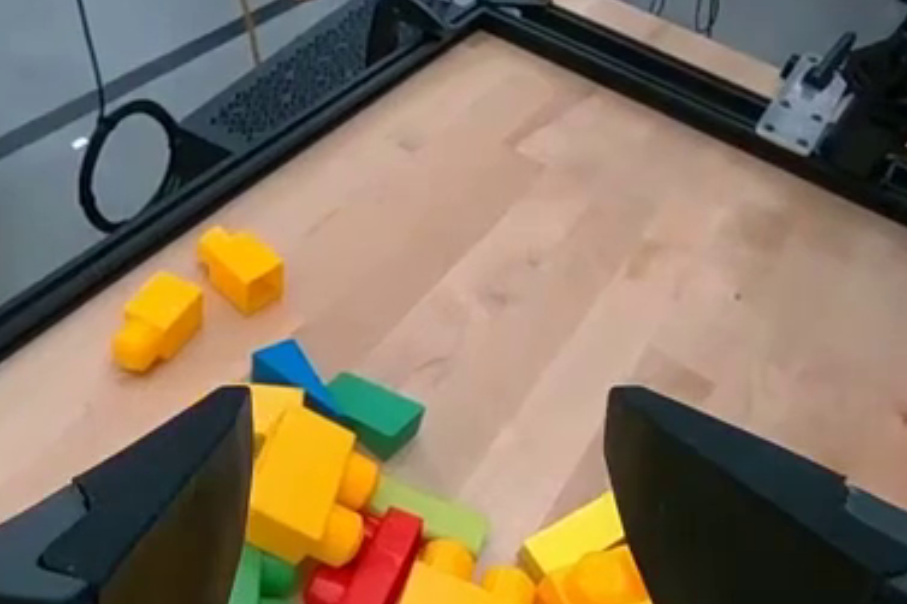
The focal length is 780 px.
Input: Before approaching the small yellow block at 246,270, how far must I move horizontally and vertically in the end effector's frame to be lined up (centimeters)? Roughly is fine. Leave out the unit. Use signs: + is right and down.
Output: [-8, 9]
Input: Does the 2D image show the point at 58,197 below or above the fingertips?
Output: Above.
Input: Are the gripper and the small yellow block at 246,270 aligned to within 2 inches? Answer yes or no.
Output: No.
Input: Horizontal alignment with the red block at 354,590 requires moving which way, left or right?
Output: left
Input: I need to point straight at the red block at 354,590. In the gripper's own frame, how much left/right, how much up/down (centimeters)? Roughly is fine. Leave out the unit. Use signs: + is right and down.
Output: [-1, 19]
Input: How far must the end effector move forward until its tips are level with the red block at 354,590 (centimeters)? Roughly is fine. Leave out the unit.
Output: 20
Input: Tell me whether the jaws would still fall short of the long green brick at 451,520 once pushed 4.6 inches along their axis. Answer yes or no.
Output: Yes.
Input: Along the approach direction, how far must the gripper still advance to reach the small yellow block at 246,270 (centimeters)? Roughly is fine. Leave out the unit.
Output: 37
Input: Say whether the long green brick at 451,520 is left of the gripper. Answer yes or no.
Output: No.
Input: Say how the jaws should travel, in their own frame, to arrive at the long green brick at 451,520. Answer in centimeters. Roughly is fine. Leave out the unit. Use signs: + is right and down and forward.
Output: [4, 19, 25]
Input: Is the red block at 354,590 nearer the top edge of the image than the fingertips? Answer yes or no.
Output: No.
